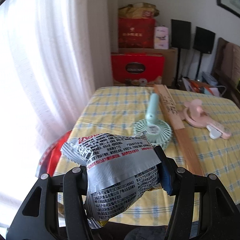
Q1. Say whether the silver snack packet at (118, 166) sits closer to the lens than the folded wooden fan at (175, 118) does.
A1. Yes.

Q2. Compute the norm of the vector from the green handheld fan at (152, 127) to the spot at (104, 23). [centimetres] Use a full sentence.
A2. The distance from the green handheld fan at (152, 127) to the spot at (104, 23) is 46.7 centimetres.

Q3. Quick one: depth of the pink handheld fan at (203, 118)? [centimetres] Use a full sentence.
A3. The estimated depth of the pink handheld fan at (203, 118) from the camera is 24.2 centimetres.

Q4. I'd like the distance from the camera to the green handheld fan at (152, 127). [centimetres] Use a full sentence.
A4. The green handheld fan at (152, 127) has a depth from the camera of 22.8 centimetres.

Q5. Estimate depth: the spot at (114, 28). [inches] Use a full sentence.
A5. The camera sees the spot at (114, 28) at a depth of 19.9 inches.

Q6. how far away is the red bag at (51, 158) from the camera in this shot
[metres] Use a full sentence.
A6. Relative to the camera, the red bag at (51, 158) sits at a depth of 0.341 metres.

